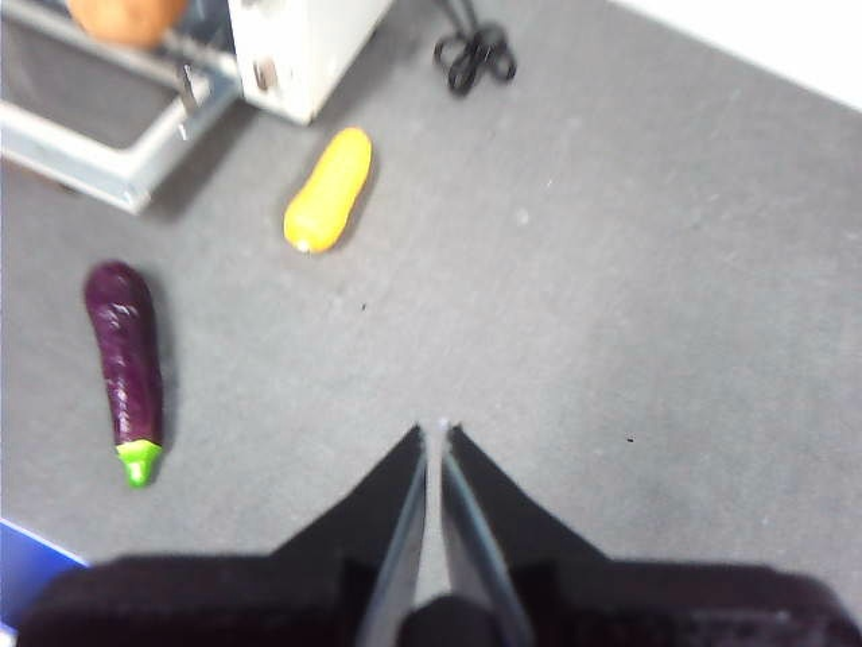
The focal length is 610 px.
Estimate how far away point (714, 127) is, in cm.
68.2
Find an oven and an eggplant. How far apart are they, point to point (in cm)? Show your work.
Oven: at (303, 47), depth ≈ 47.5 cm
Eggplant: at (125, 367), depth ≈ 42.3 cm
Difference across the image ≈ 26.9 cm
Depth difference = 47.5 - 42.3 = 5.2 cm
Distance = √(difference across the image² + depth difference²) = √(26.9² + 5.2²) = 27.4 cm
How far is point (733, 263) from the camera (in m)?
0.602
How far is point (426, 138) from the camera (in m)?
0.604
